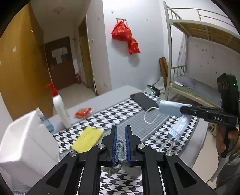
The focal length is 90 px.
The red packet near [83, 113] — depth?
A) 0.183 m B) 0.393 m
B)
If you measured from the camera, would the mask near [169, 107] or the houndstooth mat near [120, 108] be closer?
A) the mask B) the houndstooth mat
A)
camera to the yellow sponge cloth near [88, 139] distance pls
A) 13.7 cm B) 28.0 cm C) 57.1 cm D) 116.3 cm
B)
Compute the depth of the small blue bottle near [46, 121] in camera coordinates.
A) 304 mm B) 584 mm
A)
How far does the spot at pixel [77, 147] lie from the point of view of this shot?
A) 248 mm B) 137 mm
A)
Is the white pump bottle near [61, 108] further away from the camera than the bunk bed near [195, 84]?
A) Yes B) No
B)
